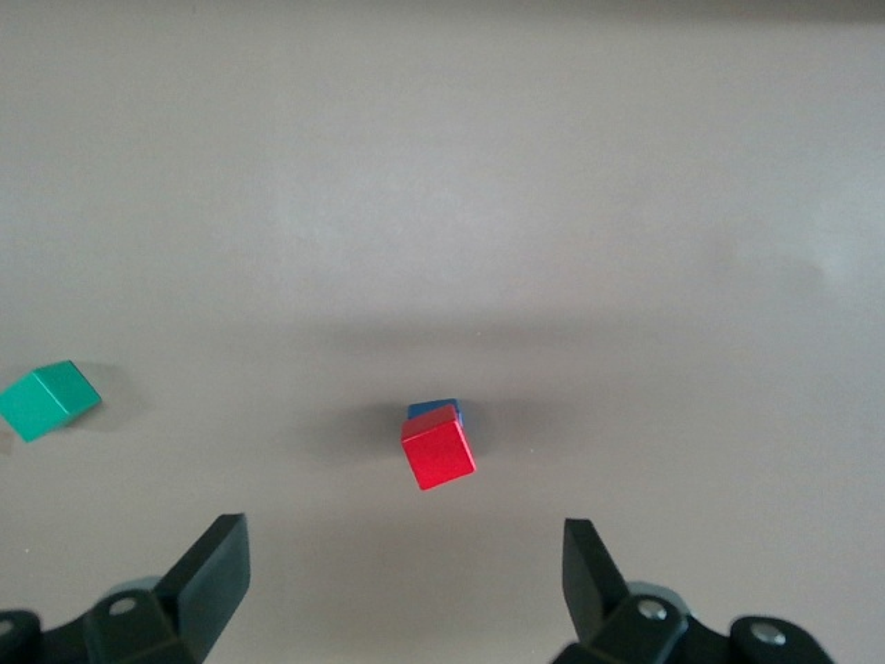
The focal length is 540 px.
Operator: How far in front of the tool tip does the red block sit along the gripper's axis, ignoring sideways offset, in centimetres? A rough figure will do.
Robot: 27
